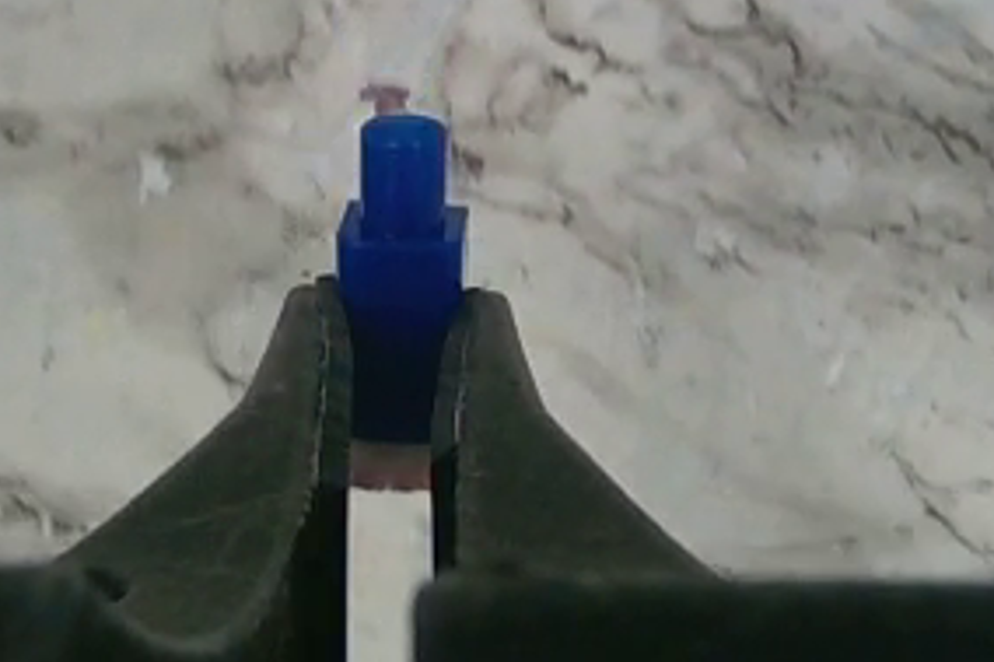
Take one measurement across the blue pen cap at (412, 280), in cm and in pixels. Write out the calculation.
Actual size ≈ 1.2 cm
Opposite edges: (337, 280), (460, 280)
Size in pixels = 460 - 337 = 123 px
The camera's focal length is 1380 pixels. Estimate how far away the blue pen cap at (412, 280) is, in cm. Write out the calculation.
Distance = focal length * actual size / size in pixels = 1380 * 1.2 / 123 = 13.5 cm
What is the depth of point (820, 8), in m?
0.228
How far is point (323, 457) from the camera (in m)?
0.096
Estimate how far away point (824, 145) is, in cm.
23.3
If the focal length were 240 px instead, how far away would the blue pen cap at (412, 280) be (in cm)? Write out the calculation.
Distance = focal length * actual size / size in pixels = 240 * 1.2 / 123 = 2.3 cm
